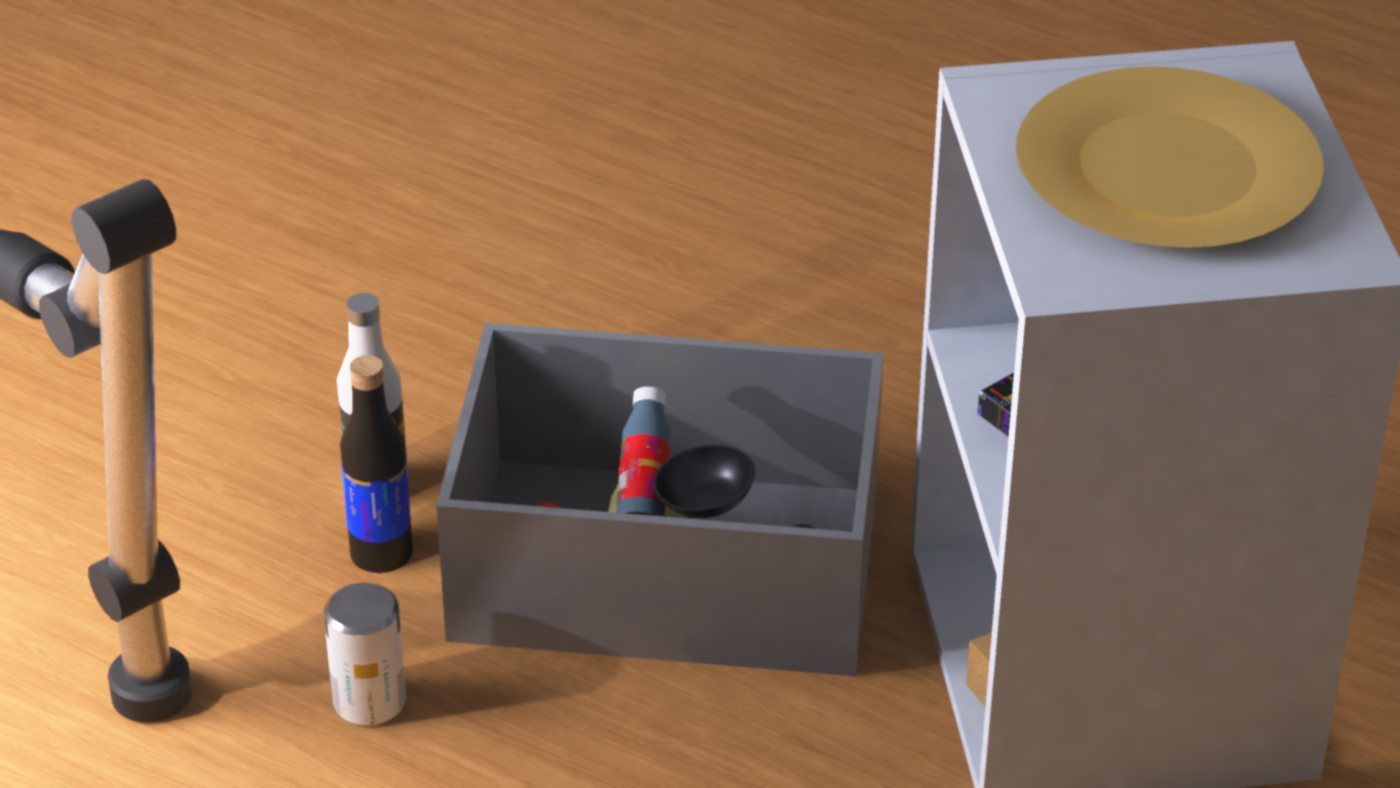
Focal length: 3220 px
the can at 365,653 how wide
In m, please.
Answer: 0.06
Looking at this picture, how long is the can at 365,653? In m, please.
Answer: 0.13
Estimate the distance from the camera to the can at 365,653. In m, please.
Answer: 2.83
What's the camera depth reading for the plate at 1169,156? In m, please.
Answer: 2.61
